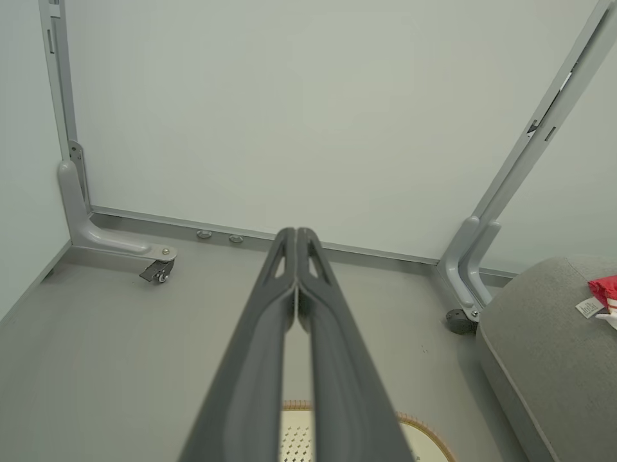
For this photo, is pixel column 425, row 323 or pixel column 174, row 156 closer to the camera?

pixel column 174, row 156

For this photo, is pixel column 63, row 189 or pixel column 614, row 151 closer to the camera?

pixel column 63, row 189

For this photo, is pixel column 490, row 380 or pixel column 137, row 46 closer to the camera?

pixel column 137, row 46

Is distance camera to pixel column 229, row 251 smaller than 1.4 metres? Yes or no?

yes

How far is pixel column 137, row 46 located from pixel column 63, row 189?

about 0.280 metres

